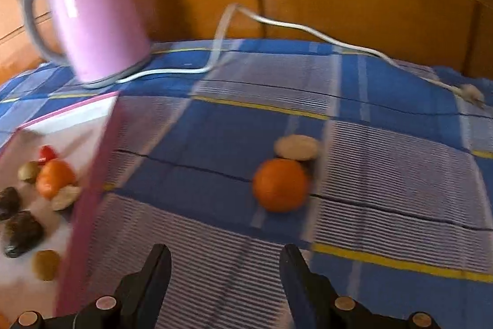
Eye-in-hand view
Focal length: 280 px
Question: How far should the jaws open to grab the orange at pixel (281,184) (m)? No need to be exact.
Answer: 0.04 m wide.

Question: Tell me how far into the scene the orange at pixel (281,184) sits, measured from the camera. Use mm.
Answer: About 188 mm from the camera.

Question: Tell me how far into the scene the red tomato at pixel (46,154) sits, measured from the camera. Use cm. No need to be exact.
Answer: Close to 27 cm.

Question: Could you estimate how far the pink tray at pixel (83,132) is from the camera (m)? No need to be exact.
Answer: Around 0.33 m.

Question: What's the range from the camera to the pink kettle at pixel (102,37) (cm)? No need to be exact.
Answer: 37 cm, roughly.

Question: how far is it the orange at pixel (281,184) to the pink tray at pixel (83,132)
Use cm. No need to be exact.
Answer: Close to 27 cm.

